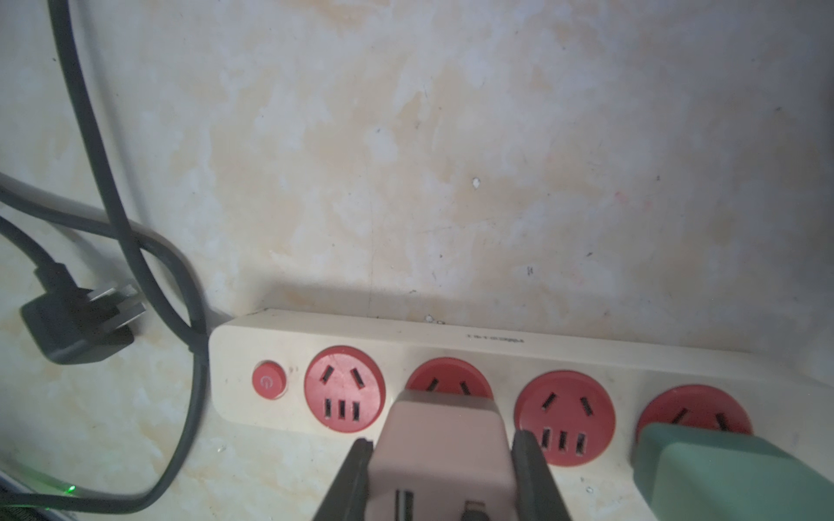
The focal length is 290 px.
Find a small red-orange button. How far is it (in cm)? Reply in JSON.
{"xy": [269, 381], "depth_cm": 11.5}
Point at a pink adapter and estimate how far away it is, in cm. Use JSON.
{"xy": [445, 424], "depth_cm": 8.6}
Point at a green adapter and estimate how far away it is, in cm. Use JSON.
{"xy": [722, 469], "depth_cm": 7.8}
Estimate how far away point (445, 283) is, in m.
0.127
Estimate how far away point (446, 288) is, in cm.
12.8
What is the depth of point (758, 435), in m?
0.094
